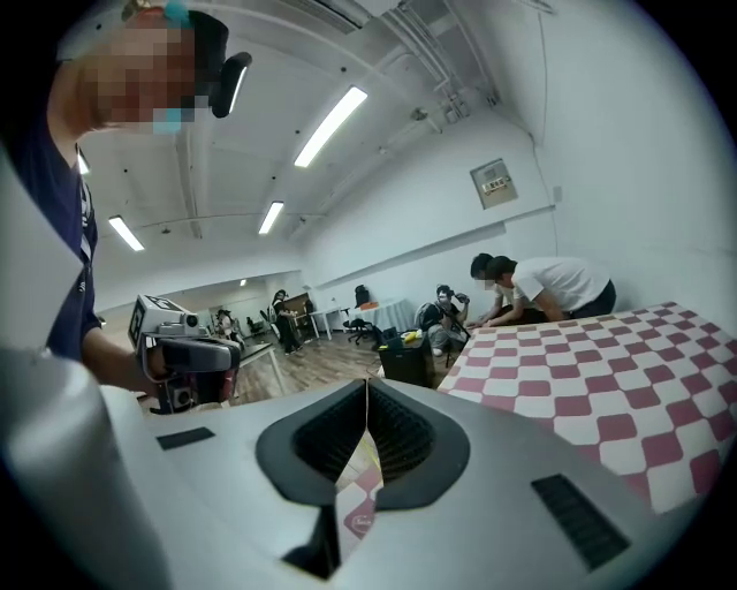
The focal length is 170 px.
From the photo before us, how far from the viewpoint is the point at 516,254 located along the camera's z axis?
1.762 metres

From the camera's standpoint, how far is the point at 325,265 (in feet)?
14.657

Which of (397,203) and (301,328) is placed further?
(301,328)

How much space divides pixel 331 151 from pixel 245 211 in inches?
93.42

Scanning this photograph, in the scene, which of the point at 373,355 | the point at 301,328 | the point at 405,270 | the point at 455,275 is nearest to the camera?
the point at 455,275

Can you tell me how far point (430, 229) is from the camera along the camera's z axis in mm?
2453

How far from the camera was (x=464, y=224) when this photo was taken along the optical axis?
6.890 feet

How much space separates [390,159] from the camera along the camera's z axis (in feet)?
8.241

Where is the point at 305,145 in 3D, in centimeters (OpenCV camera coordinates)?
(-70.8, -165.5, 155.3)

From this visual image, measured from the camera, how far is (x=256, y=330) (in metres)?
5.510

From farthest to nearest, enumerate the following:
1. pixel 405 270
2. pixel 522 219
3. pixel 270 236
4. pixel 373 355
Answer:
pixel 270 236
pixel 405 270
pixel 373 355
pixel 522 219

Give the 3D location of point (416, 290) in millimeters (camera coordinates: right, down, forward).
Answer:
(836, -30, 2995)

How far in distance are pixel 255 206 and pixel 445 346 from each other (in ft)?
14.601

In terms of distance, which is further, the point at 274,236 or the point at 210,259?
the point at 274,236

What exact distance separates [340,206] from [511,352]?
3903 mm

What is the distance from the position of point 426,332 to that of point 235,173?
3.676 metres

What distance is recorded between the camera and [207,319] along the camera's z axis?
4.490 meters

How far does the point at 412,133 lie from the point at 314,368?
4022 millimetres

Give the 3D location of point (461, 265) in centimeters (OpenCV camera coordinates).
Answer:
(135.9, -39.8, 236.9)

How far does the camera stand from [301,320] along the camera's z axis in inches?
215.91

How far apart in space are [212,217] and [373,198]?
3.036m

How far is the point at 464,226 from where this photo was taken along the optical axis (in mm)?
2107

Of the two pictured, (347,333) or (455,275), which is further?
(347,333)
